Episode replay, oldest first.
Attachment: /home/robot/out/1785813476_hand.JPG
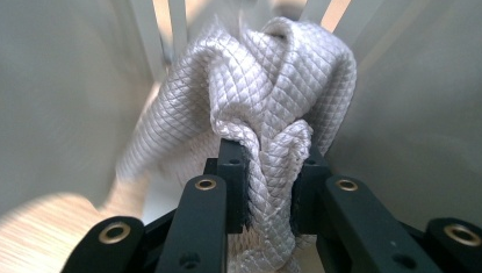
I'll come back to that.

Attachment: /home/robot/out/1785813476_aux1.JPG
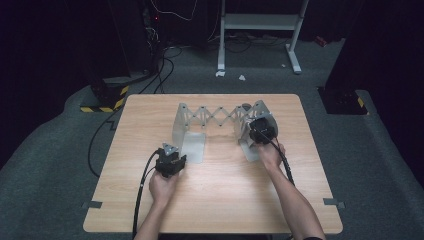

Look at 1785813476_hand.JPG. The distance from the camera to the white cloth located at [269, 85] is 0.087 m.
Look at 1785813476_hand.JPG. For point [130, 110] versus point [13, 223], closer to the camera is point [13, 223].
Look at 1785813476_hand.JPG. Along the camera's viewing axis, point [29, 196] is 0.134 m out.
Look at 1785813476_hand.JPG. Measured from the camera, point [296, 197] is 0.081 m away.
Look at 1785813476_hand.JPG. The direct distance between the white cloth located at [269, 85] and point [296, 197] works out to 0.039 m.
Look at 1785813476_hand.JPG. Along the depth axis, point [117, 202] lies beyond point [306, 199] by 0.060 m.
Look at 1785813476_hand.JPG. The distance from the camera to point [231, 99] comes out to 0.086 m.
